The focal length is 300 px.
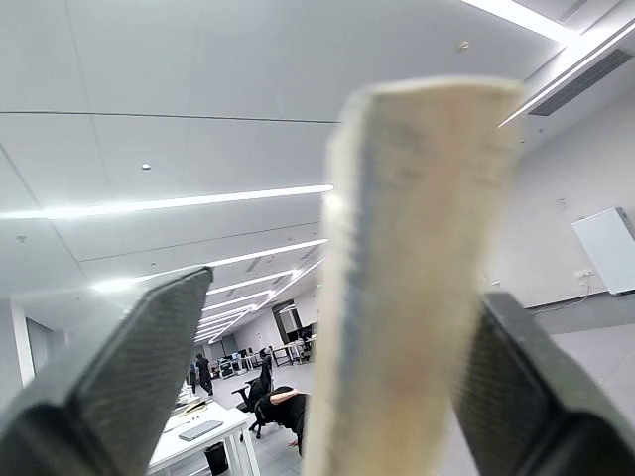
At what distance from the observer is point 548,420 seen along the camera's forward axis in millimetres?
50

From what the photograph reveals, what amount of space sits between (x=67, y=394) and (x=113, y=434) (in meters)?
0.014

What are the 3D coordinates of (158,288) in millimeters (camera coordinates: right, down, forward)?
(-37, 8, 71)

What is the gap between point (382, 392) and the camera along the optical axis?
6.7 centimetres

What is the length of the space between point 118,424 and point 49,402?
15mm

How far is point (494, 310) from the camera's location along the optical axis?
0.067m

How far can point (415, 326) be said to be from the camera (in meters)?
0.065

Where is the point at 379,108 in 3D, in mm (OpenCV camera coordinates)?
(13, -30, 62)

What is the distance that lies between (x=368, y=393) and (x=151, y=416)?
0.162 feet

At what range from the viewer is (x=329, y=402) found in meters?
0.074

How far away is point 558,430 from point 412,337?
2.7cm

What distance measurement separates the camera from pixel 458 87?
0.061 m

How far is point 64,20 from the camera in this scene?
1.302m

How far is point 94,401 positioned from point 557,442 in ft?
0.262

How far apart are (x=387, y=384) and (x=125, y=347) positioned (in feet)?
0.181

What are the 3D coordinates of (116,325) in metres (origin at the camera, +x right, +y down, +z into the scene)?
(-0.040, 0.014, 0.061)

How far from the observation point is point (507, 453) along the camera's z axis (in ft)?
0.192

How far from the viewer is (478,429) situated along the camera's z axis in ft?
0.219
